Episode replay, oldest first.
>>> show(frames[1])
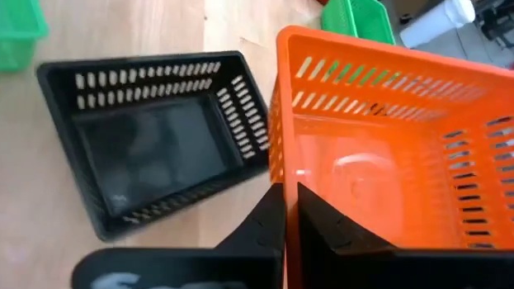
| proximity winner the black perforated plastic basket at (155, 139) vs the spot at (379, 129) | spot at (379, 129) |
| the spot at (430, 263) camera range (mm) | 35 |
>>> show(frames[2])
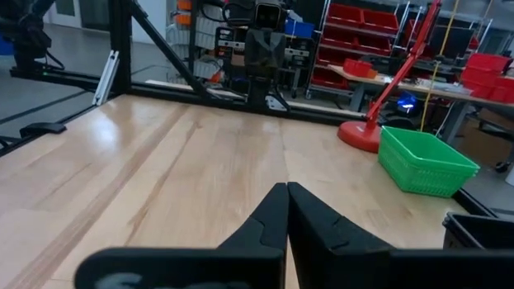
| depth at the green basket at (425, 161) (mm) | 419 |
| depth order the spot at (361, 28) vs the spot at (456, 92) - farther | spot at (361, 28) |
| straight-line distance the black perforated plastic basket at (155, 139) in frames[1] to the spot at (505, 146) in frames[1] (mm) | 245 |
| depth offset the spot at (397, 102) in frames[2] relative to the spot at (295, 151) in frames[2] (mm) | 2666 |
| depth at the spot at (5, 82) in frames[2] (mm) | 2712 |
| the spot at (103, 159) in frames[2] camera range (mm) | 405 |
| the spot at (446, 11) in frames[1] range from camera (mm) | 2310 |
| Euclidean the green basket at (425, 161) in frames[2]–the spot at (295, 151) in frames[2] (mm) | 226 |
